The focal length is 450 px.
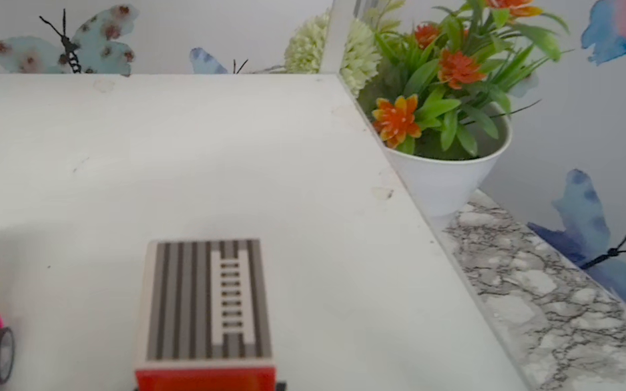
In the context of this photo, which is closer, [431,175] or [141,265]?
[141,265]

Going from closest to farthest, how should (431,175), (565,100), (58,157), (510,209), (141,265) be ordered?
(141,265), (58,157), (431,175), (565,100), (510,209)

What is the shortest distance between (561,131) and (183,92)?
0.384 meters

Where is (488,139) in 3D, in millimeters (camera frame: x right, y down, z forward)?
(108, -36, 326)

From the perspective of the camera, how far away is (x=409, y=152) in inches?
12.13

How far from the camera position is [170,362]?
0.246ft

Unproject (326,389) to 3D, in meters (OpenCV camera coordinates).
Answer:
(0.002, 0.048, 0.129)

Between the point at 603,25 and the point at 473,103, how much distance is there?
18.5 centimetres

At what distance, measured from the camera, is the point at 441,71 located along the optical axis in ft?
1.007

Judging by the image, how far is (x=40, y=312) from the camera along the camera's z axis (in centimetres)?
11.9

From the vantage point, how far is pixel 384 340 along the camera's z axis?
146mm

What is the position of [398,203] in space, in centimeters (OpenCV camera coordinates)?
(3.1, 0.2, 19.2)

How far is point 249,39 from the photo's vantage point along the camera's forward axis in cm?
53.3

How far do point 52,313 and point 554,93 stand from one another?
0.467m

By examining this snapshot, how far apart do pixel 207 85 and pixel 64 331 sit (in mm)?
140

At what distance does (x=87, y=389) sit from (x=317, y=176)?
0.377ft

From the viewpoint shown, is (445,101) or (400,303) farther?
(445,101)

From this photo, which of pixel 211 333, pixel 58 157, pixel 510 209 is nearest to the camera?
pixel 211 333

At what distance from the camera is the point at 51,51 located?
1.299ft

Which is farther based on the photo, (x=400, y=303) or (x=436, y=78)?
(x=436, y=78)

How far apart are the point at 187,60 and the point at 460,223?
322mm

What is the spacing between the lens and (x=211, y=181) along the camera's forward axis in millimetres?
175

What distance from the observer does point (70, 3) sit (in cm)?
38.1
